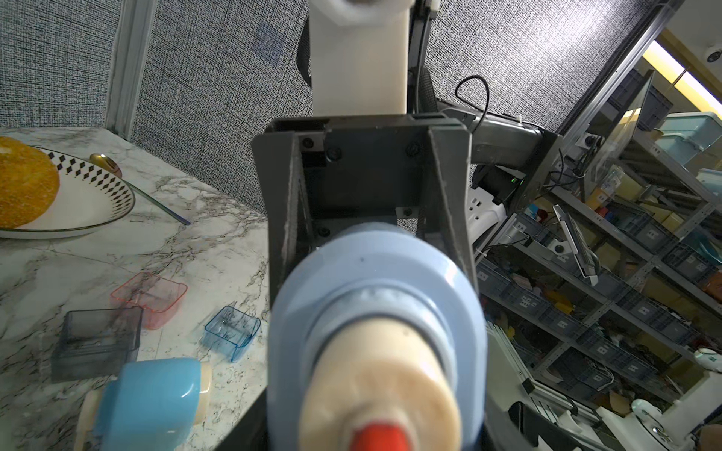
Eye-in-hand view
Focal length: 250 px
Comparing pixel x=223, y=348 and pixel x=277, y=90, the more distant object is pixel x=277, y=90.
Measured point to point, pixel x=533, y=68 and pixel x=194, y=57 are 79.9 centimetres apart.
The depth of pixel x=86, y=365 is 24.6 centimetres.
